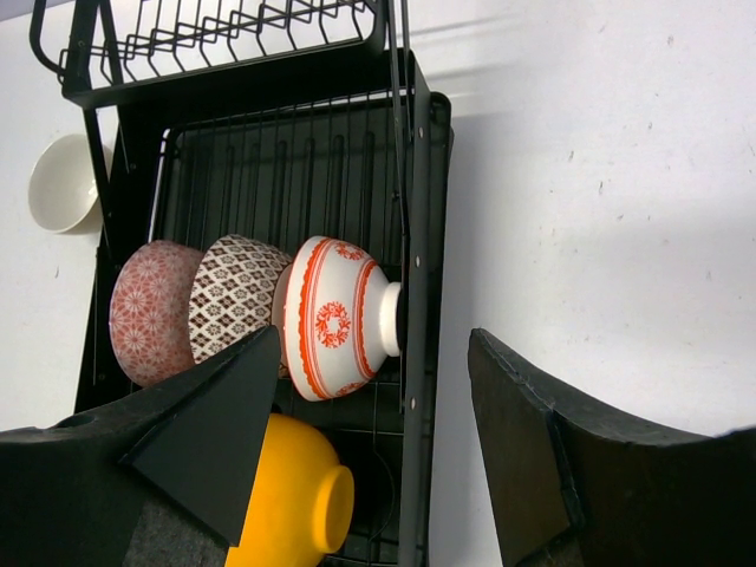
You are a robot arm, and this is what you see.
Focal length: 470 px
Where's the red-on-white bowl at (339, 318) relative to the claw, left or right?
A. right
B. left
B
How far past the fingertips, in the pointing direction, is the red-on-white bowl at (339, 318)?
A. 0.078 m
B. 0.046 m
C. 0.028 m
A
